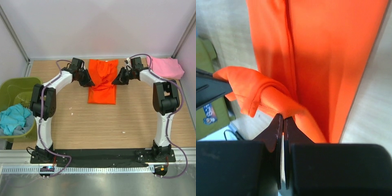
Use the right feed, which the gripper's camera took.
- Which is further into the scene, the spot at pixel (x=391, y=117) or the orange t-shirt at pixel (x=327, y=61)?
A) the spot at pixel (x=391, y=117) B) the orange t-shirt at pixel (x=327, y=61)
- B) the orange t-shirt at pixel (x=327, y=61)
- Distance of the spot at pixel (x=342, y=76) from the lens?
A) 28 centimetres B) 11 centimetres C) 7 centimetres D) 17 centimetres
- D) 17 centimetres
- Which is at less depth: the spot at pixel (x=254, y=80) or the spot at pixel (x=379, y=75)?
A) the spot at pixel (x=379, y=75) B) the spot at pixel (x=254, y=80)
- A) the spot at pixel (x=379, y=75)
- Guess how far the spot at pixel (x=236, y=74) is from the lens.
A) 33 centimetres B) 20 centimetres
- B) 20 centimetres
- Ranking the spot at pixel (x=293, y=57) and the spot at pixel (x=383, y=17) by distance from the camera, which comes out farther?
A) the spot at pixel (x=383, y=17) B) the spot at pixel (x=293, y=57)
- B) the spot at pixel (x=293, y=57)
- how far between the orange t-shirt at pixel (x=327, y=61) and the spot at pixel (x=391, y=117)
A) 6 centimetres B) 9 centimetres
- B) 9 centimetres
